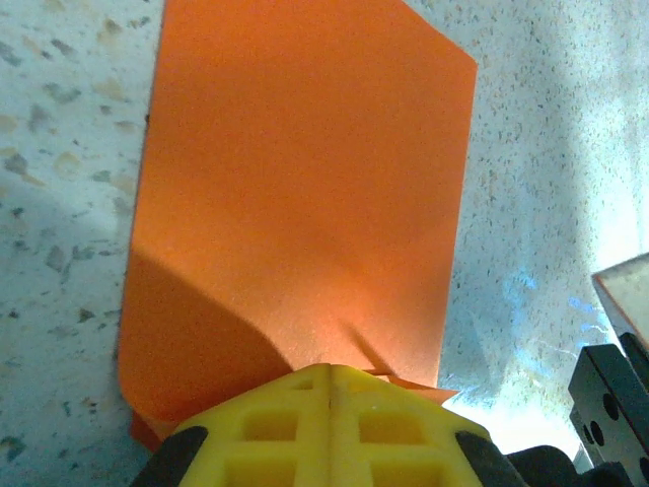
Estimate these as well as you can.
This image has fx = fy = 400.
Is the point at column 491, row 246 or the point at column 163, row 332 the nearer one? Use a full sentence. In this photo, of the point at column 491, row 246 and the point at column 163, row 332, the one closer to the camera is the point at column 163, row 332.
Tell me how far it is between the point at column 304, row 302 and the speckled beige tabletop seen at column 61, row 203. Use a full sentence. The speckled beige tabletop seen at column 61, row 203 lies at a distance from the point at column 304, row 302 of about 5.1 centimetres.
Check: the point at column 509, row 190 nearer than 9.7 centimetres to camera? no
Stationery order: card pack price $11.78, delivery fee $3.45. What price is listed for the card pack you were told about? The card pack is listed at $11.78.
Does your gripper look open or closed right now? My gripper looks closed, with its two yellow fingers meeting in the middle.
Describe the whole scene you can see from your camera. A flat orange sheet, which looks like paper or card, lies over a pale speckled surface, with shadows falling across it. Yellow gripper fingers with black parts reach in from the bottom of the view. On the right there is a bright patch of light on the surface, with part of a pale object and a black part with round holes at the edge.
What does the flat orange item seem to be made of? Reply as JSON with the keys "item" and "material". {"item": "flat orange item", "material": "paper or thin card"}
